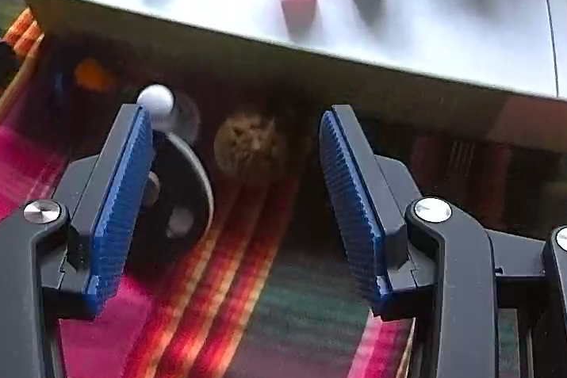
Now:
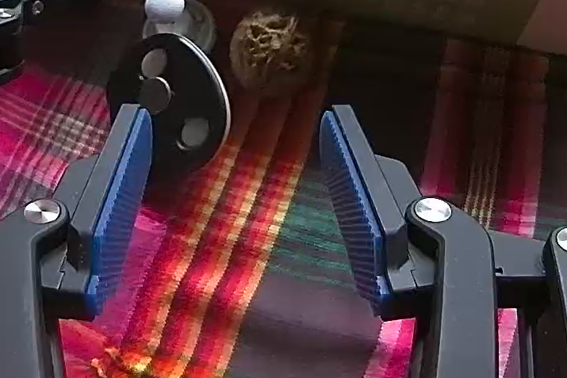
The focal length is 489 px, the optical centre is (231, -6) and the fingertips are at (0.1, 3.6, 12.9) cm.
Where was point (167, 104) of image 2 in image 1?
[156, 198]
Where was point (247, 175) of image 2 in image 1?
[226, 257]
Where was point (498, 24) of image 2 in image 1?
[466, 122]
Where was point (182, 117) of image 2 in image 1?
[170, 207]
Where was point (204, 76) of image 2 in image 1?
[189, 169]
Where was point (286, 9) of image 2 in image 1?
[267, 105]
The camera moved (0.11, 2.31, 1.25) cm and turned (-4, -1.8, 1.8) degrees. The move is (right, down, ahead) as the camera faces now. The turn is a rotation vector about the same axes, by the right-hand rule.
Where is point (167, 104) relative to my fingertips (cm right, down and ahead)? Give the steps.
In image 1: (156, 198)
Lens distortion: too large to triangulate
Depth by eye ≈ 13.9 cm
Right of the camera = (x - centre x) × depth / focal length = (167 - 231) × 13.9 / 489 = -1.8 cm
Down from the camera = (y - centre y) × depth / focal length = (104 - (-6)) × 13.9 / 489 = 3.1 cm
From the fingertips = (right, down, depth) - fingertips = (-1.8, 3.1, 13.9) - (0.1, 3.6, 12.9) = (-1.9, -0.5, 1.0) cm
If I closed now, would that point be between the fingertips? maybe
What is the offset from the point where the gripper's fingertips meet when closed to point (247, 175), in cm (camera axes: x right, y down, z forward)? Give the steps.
In image 1: (226, 257)
Lens distortion: too large to triangulate
Depth by eye ≈ 14.1 cm
Right of the camera ≈ 0.5 cm
Down from the camera ≈ 5.5 cm
From the fingertips = (right, down, depth) - fingertips = (0.5, 5.5, 14.1) - (0.1, 3.6, 12.9) = (0.4, 1.9, 1.2) cm
If I closed now, would that point be between the fingertips? no
